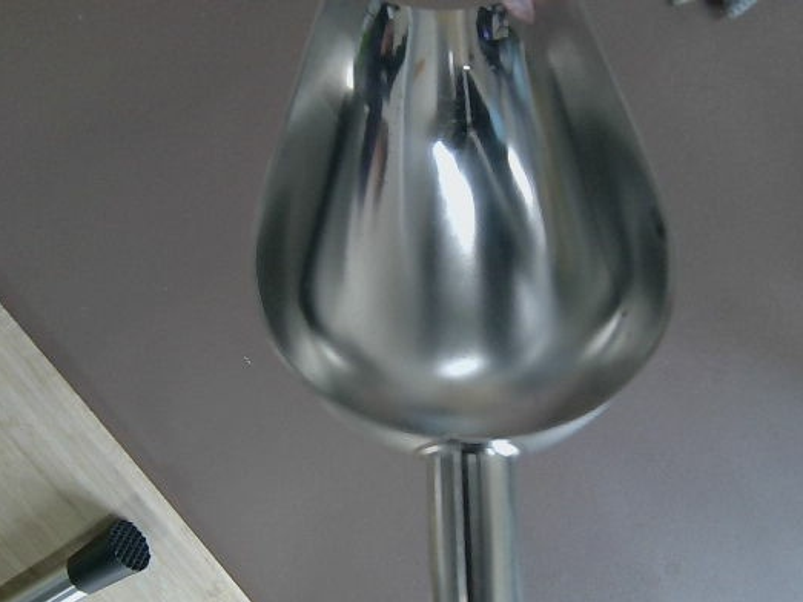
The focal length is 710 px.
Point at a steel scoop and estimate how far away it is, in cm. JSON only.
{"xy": [462, 267], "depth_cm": 11.8}
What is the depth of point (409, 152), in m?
0.12
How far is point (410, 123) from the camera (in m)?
0.12
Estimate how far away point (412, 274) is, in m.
0.12
